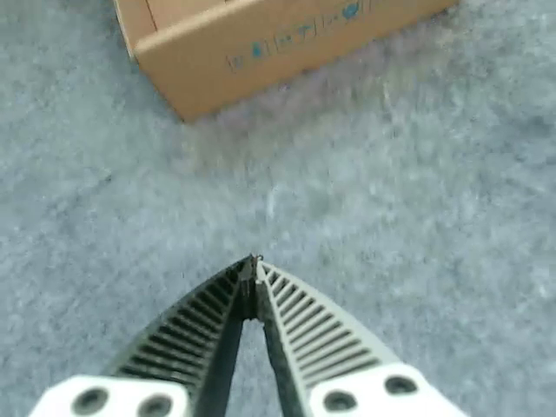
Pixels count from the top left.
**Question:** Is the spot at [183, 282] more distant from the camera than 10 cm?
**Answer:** yes

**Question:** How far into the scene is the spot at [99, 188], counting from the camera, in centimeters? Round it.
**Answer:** Around 20 cm.

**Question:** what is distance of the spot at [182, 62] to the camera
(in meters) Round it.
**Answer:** 0.16 m.

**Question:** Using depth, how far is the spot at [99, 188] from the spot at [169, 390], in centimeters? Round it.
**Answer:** My estimate is 15 cm.

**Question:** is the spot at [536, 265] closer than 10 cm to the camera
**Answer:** no

